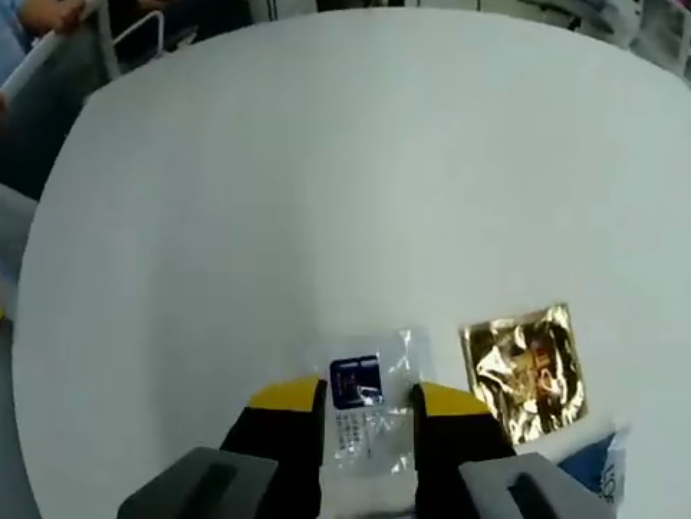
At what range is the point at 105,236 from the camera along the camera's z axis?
0.163m

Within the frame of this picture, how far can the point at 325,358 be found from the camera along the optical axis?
0.130m

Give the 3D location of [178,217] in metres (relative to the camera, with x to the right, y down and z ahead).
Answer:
(-0.101, -0.024, 0.163)

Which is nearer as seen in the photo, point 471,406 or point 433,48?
point 471,406

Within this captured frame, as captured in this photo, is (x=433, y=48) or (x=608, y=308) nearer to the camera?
(x=608, y=308)

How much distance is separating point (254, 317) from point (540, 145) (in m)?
0.210

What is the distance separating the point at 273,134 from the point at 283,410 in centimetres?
16.3

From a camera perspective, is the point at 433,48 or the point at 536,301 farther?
the point at 433,48

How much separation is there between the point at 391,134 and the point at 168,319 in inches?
6.63

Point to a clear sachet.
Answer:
[368, 413]

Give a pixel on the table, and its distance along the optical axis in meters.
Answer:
(356, 157), 0.170 meters

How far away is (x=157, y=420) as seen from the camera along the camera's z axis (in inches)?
4.72

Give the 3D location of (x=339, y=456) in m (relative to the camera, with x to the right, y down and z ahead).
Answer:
(-0.004, 0.086, 0.113)

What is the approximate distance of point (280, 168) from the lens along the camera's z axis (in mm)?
171

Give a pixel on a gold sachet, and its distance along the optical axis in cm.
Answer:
[532, 368], 12.0 cm

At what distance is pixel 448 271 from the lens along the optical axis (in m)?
0.142

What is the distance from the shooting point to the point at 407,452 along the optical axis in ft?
0.368

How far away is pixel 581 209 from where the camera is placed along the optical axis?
0.150 metres

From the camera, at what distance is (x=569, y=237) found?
14.4cm

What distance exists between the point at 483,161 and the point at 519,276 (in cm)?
7.5
